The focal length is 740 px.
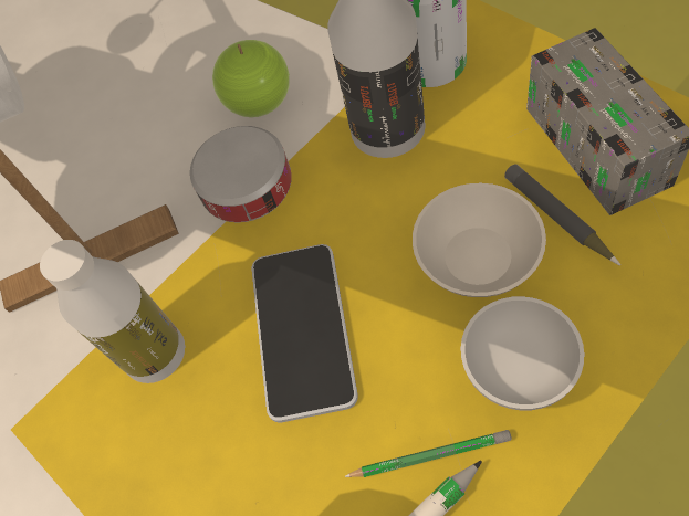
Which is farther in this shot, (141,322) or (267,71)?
(267,71)

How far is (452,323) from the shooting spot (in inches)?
22.49

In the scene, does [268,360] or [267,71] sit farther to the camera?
[267,71]

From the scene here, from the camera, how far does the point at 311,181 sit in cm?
65.8

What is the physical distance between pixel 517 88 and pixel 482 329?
0.248m

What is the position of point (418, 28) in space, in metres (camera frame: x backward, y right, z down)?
(-0.621, 0.062, -0.193)

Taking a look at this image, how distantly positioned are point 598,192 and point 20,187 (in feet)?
1.467

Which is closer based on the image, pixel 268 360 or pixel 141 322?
pixel 141 322

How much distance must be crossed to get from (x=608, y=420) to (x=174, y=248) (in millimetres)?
378

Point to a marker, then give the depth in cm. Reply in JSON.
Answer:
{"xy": [557, 211], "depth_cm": 58.9}

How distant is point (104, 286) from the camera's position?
1.586ft

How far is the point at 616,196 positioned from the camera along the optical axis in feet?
1.875

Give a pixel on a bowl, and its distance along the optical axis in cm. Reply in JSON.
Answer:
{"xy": [479, 240], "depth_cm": 59.9}

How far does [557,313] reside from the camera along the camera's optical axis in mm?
531

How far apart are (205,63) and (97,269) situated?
34.1 cm

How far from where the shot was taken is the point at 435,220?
596mm

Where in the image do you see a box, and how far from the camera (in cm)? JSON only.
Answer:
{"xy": [606, 120], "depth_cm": 56.0}

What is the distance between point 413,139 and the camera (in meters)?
0.650

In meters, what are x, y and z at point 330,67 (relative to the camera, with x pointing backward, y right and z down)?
(-0.724, -0.014, -0.186)

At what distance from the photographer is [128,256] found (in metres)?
0.647
